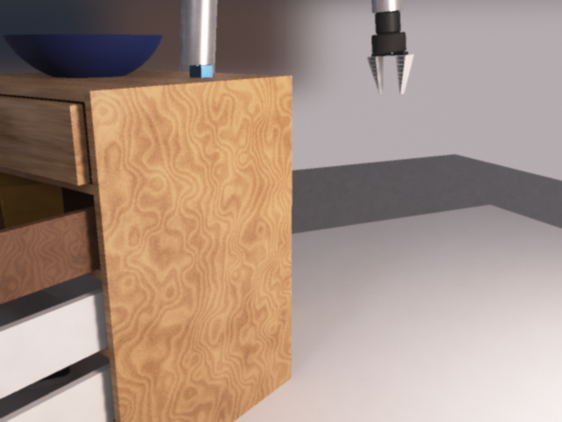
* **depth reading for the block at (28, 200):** 628 mm.
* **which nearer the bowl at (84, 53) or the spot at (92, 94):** The spot at (92, 94).
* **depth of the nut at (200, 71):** 656 mm.
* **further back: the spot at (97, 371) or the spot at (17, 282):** The spot at (97, 371).
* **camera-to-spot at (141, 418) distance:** 585 mm.
